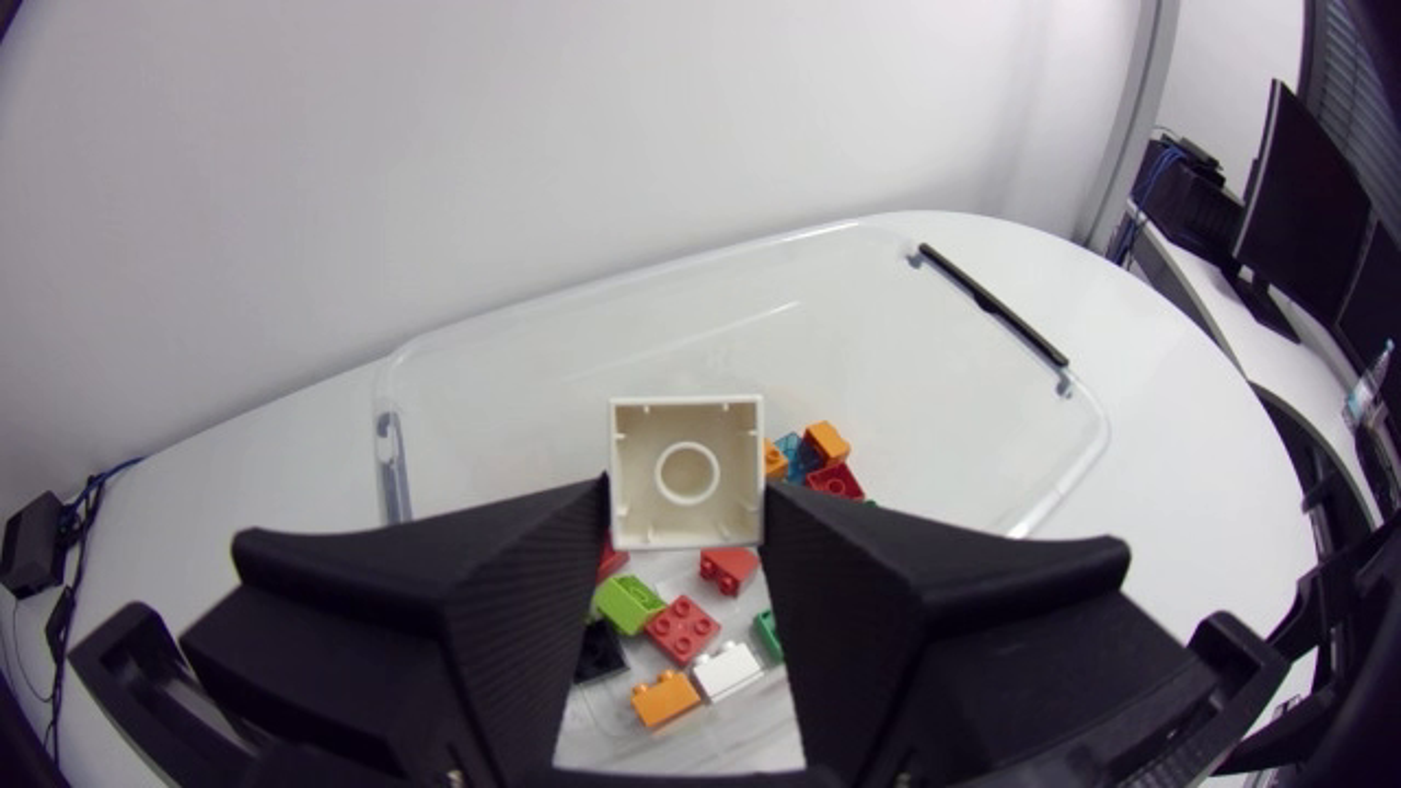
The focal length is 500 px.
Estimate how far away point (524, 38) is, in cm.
33.6
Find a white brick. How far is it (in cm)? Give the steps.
Pixel: (684, 465)
Edge pixels: (611, 475), (762, 472)
Size in the image = √((762 - 611)² + (475 - 472)²) = 151 px
True size ≈ 3.1 cm
Depth = focal length · true size / size in the image = 500 · 3.1 / 151 = 10.3 cm
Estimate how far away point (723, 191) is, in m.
0.54
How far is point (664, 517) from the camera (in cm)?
9.8
